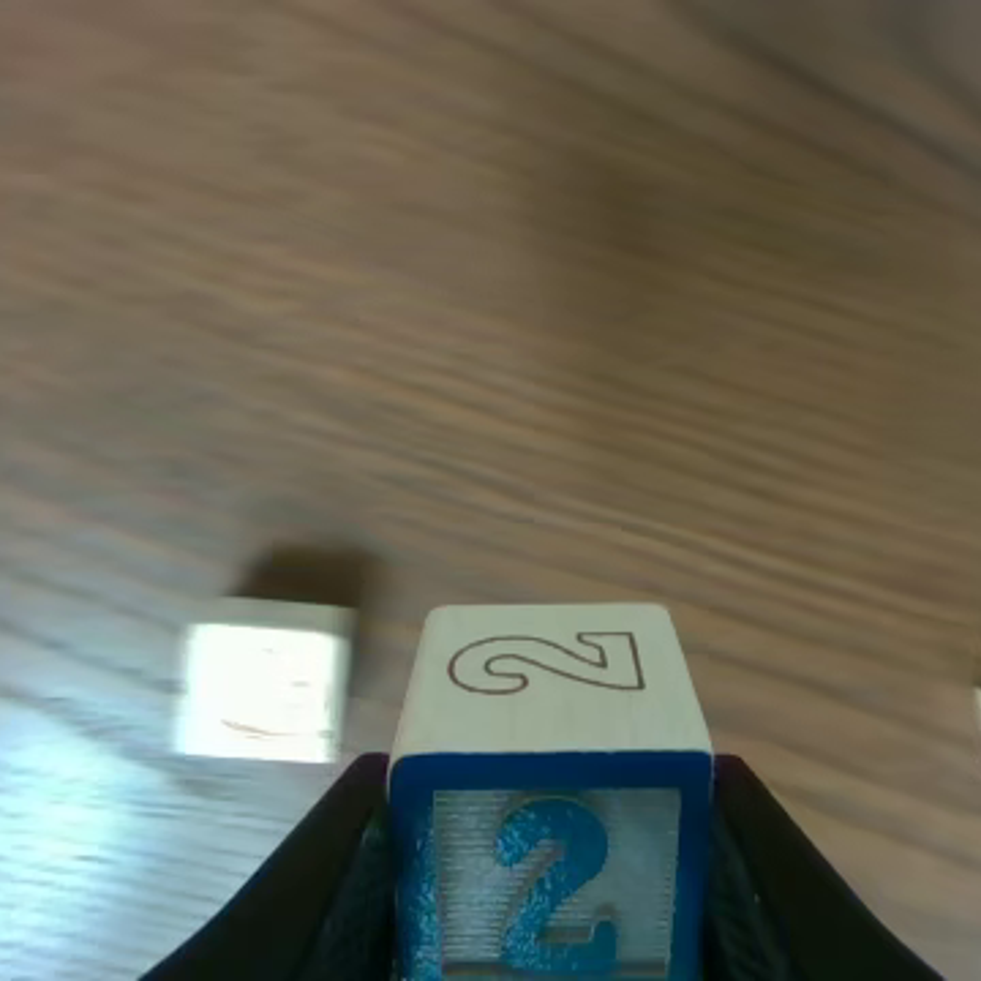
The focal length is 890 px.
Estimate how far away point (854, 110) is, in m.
0.23
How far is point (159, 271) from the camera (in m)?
0.21
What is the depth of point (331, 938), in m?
0.07
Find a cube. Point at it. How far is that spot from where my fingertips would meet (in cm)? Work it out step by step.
Where the fingertips would meet: at (532, 805), depth ≈ 9.5 cm
Cube: at (549, 761), depth ≈ 7.9 cm
Ahead = object depth − fingertip depth = 7.9 − 9.5 = -1.6 cm
Right of the fingertips ≈ 0.2 cm
Down from the fingertips ≈ -1.0 cm
Straight-line distance = √(ahead² + right² + down²) = √((-1.6)² + 0.2² + (-1.0)²) = 1.9 cm
